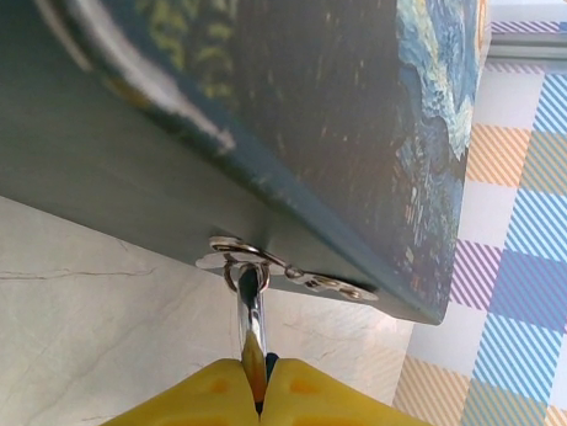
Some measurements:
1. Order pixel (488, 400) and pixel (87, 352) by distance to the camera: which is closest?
Pixel (87, 352).
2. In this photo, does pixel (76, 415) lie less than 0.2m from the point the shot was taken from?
Yes.
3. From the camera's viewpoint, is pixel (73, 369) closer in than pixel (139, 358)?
Yes.
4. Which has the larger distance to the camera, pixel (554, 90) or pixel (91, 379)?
Pixel (554, 90).
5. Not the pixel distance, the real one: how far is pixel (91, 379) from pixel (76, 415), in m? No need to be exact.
About 0.01m.
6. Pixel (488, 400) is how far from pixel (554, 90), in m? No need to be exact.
About 0.44m.
